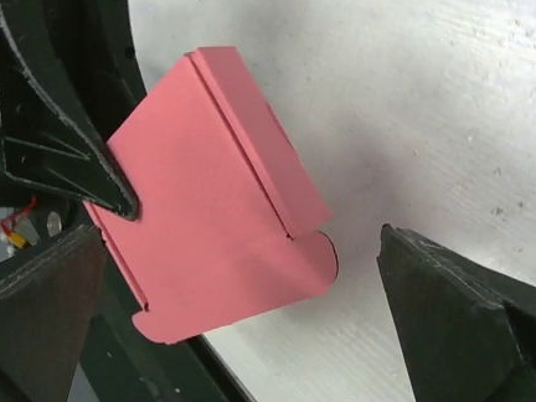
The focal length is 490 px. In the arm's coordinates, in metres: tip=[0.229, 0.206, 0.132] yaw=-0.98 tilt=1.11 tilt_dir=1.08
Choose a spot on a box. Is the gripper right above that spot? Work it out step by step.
Box: at (214, 201)
Going straight down, the gripper lands at: (296, 211)
Offset right in the image ≈ -0.038 m
Offset up in the image ≈ 0.003 m
Image right, in the arm's axes = (cos(yaw), sin(yaw)) = (cos(-0.98), sin(-0.98)) = (0.557, -0.830)
Image up, in the arm's axes = (-sin(yaw), cos(yaw)) = (0.830, 0.557)
Move = offset right × image right + offset up × image up = -0.038 × (0.557, -0.830) + 0.003 × (0.830, 0.557) = (-0.019, 0.033) m
New position = tip + move = (0.229, 0.206) + (-0.019, 0.033) = (0.210, 0.239) m
Length of the move = √((-0.019)² + 0.033²) = 0.038 m
Lined up (within 0.02 m)? 0.038 ≥ 0.02, so no
